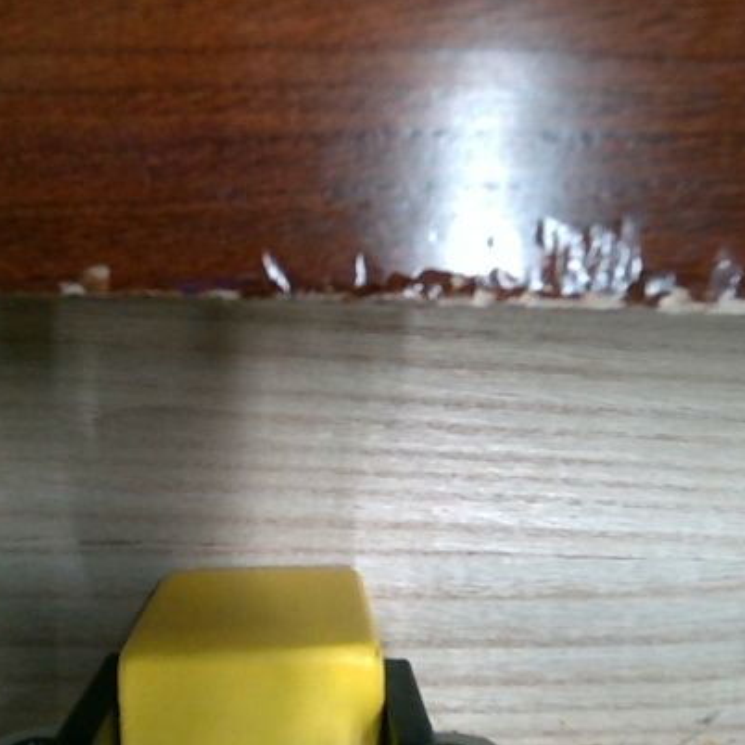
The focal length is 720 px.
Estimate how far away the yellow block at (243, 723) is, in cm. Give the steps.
True span ≈ 4.8 cm
Edges: (121, 723), (378, 723)
Apparent span = 378 - 121 = 257 px
Distance = focal length × true span / apparent span = 720 × 4.8 / 257 = 13.4 cm
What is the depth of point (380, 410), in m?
0.174
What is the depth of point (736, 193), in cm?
8.9
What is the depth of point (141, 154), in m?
0.084
